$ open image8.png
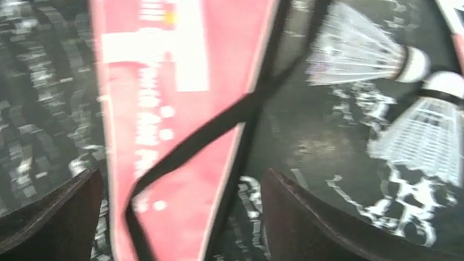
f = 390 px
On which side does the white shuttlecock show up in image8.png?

right

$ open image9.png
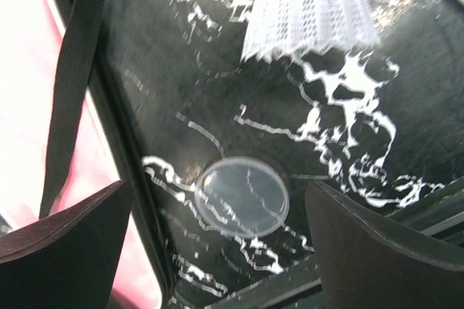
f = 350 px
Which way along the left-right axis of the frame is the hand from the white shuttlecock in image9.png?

left

